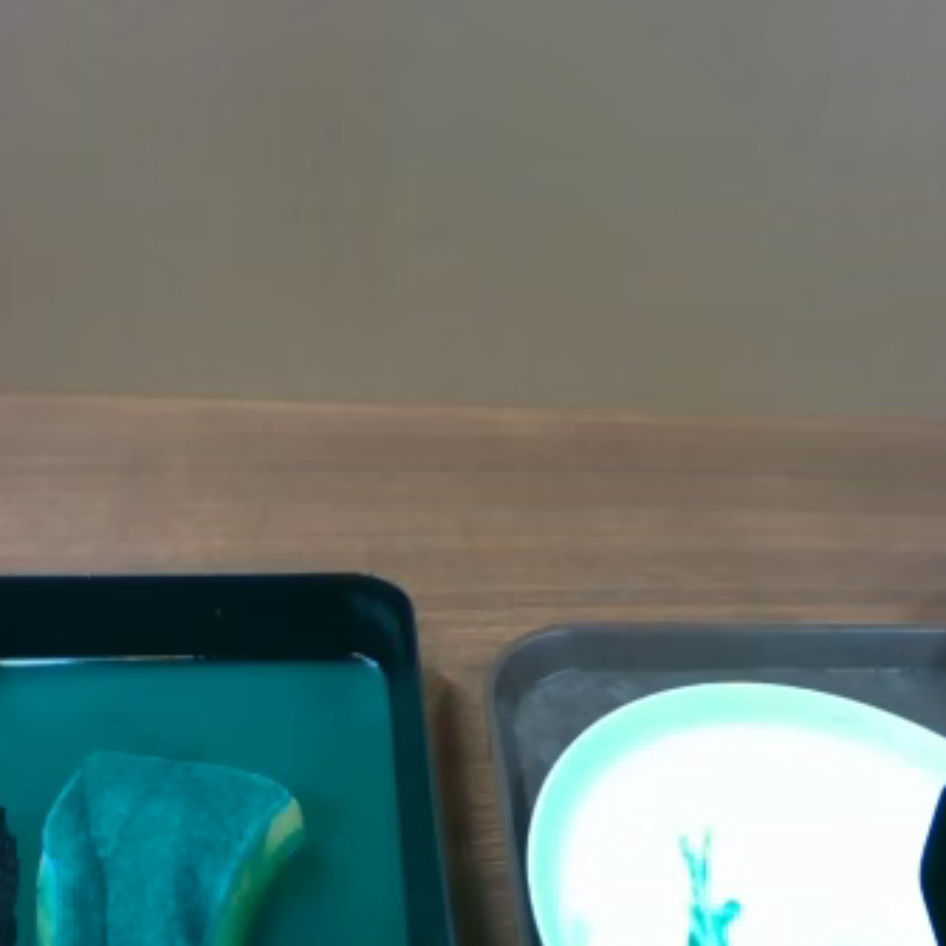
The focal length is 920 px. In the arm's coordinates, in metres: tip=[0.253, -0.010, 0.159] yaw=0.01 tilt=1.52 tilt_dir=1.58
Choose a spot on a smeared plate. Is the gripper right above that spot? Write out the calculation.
Smeared plate: pixel (741, 794)
Spot straight below the gripper: below the picture
Gap right in the picture ≈ 0.110 m
Gap up in the picture ≈ 0.169 m
Picture right, in the arm's axes = (cos(yaw), sin(yaw)) = (cos(0.01), sin(0.01)) = (1.000, 0.010)
Picture up, in the arm's axes = (-sin(yaw), cos(yaw)) = (-0.010, 1.000)
Move = gap right · picture right + gap up · picture up = 0.110 · (1.000, 0.010) + 0.169 · (-0.010, 1.000) = (0.108, 0.170) m
New position = tip + move = (0.253, -0.010) + (0.108, 0.170) = (0.361, 0.160) m
Distance to move = √(0.108² + 0.170²) = 0.201 m
Lined up (within 0.02 m)? 0.201 ≥ 0.02, so no
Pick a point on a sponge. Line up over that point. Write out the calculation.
Sponge: pixel (170, 834)
Spot straight below the gripper: below the picture
Gap right in the picture ≈ -0.075 m
Gap up in the picture ≈ 0.116 m
Picture right, in the arm's axes = (cos(yaw), sin(yaw)) = (cos(0.01), sin(0.01)) = (1.000, 0.010)
Picture up, in the arm's axes = (-sin(yaw), cos(yaw)) = (-0.010, 1.000)
Move = gap right · picture right + gap up · picture up = -0.075 · (1.000, 0.010) + 0.116 · (-0.010, 1.000) = (-0.076, 0.115) m
New position = tip + move = (0.253, -0.010) + (-0.076, 0.115) = (0.177, 0.105) m
Distance to move = √((-0.076)² + 0.115²) = 0.138 m
Lined up to begin with (within 0.02 m)? 0.138 ≥ 0.02, so no
